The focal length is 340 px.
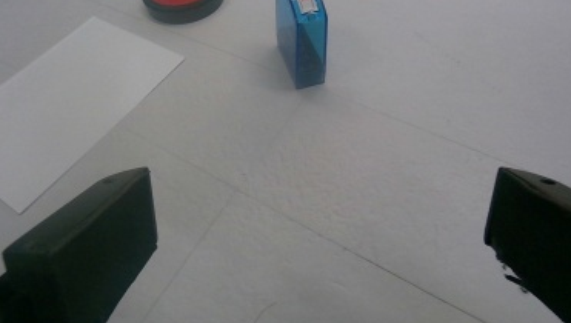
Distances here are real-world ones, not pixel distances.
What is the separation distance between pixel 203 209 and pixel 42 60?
0.643ft

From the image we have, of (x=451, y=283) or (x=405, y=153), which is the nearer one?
(x=451, y=283)

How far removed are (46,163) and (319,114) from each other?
0.178 m

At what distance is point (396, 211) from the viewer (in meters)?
0.184

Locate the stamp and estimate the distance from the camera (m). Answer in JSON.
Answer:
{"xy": [302, 33], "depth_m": 0.194}

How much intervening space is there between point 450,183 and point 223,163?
133 millimetres

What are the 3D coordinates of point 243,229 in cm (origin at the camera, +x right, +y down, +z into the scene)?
(-2.3, 3.7, 18.4)

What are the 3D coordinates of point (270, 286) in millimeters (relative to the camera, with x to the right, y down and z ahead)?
(-8, 63, 168)

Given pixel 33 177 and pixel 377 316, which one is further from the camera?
pixel 33 177

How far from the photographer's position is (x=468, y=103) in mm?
218

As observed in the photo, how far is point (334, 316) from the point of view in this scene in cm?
15.9

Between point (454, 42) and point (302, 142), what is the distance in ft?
0.476

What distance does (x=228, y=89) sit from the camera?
0.237 metres

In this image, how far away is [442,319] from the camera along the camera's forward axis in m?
0.155

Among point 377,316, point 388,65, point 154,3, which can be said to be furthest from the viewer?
point 154,3

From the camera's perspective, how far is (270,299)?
0.165 metres

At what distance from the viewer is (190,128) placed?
0.727ft

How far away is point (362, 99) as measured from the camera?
225 millimetres
